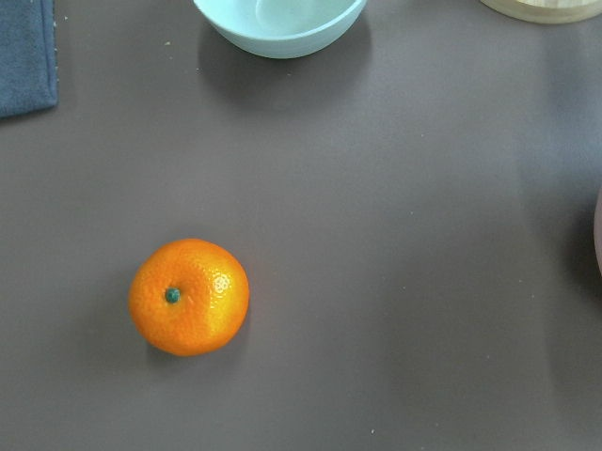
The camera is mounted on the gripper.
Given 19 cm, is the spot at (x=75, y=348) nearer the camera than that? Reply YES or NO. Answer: NO
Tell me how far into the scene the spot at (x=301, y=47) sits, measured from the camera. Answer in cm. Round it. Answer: roughly 29 cm
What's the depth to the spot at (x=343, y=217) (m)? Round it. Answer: roughly 0.30 m
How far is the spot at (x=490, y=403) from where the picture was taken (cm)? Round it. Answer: roughly 27 cm
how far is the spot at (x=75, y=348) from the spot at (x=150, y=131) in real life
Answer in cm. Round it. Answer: roughly 17 cm
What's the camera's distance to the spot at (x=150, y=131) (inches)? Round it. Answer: roughly 13 in
